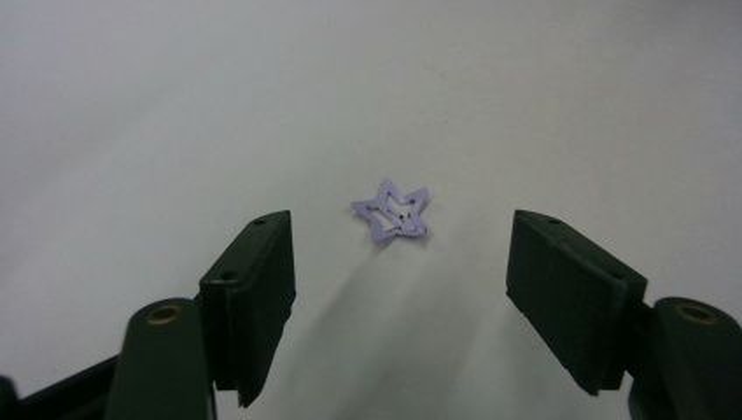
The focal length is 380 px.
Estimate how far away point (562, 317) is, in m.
0.078
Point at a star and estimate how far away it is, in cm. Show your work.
Pixel: (394, 212)
Edges: (360, 213), (424, 205)
Size in the image = √((424 - 360)² + (213 - 205)²) = 64 px
Actual size ≈ 2.5 cm
Distance = focal length × actual size / size in the image = 380 × 2.5 / 64 = 14.8 cm
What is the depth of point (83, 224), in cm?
15.4
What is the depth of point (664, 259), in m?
0.128
